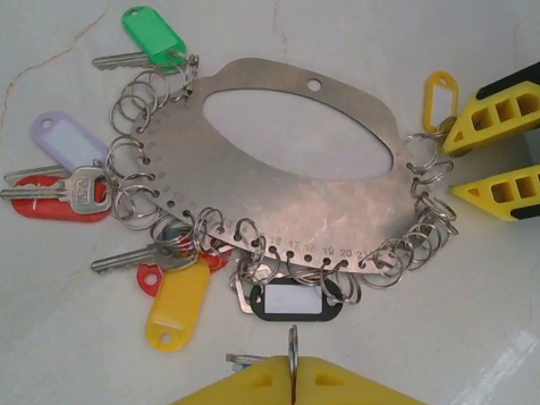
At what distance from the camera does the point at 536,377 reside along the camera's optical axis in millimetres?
229

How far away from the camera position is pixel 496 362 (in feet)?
0.75

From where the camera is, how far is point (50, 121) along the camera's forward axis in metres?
0.24

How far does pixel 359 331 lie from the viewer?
8.89 inches

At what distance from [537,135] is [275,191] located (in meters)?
0.18

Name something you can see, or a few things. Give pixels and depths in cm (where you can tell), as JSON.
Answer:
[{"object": "keyring", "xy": [267, 187]}, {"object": "keys", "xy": [78, 191], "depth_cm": 22.8}, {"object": "counter", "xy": [515, 44], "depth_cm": 30.0}]

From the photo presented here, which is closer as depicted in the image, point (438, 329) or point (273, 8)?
point (438, 329)

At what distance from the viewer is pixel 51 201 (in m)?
0.23

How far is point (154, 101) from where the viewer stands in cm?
25.0

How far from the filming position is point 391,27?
0.956 feet

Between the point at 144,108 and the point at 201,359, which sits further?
the point at 144,108

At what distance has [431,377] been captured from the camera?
0.22m

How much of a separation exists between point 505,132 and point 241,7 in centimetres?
17.3

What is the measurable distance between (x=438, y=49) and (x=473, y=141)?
0.09 metres

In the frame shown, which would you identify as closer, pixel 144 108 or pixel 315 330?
pixel 315 330

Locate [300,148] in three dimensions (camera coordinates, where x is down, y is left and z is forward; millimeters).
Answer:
(-31, -17, 255)

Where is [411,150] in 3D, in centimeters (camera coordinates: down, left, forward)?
(-3.1, -8.4, 26.3)

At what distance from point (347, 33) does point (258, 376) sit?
0.831 feet
